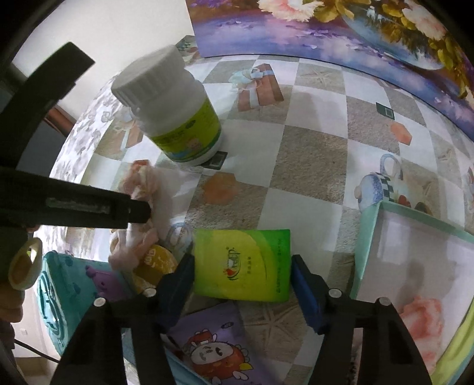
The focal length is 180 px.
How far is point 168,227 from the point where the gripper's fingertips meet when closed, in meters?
0.069

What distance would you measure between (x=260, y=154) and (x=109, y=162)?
19.6cm

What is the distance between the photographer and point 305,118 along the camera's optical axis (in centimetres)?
15.1

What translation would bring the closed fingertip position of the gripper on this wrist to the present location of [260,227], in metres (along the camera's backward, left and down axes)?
(-0.004, -0.014, -0.023)

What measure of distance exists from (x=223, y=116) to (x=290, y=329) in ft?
0.670

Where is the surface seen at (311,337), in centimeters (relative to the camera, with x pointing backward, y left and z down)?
(-10.2, -5.3, 9.6)

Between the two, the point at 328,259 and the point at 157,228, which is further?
the point at 157,228

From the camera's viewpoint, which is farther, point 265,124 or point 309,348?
point 265,124

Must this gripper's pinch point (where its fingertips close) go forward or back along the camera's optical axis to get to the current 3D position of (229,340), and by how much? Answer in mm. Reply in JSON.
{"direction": "back", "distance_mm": 29}

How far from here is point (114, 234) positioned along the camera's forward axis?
0.127m

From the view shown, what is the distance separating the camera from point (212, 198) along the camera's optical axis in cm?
14.9

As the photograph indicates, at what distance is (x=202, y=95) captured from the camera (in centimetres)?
10.7

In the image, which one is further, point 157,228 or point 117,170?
point 117,170

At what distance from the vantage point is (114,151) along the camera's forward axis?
19.4 centimetres

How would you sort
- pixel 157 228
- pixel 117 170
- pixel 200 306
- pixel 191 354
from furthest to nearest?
pixel 117 170
pixel 157 228
pixel 200 306
pixel 191 354

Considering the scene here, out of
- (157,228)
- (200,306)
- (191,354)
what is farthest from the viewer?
(157,228)

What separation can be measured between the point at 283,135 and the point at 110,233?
0.678ft

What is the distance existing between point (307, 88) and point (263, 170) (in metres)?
0.118

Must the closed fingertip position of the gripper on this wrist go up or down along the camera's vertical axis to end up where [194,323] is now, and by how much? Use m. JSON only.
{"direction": "down", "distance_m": 0.048}

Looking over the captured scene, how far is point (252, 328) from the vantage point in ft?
0.374

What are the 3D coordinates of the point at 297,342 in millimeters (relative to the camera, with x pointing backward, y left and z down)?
(-104, -43, 99)

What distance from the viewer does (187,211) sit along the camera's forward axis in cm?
15.0

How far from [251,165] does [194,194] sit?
2.14 inches

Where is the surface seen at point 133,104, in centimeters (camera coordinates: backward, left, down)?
(-8.3, 6.4, -6.3)

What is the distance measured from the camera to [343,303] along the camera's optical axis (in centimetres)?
6.4

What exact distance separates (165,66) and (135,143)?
0.498 ft

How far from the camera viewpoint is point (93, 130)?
248 mm
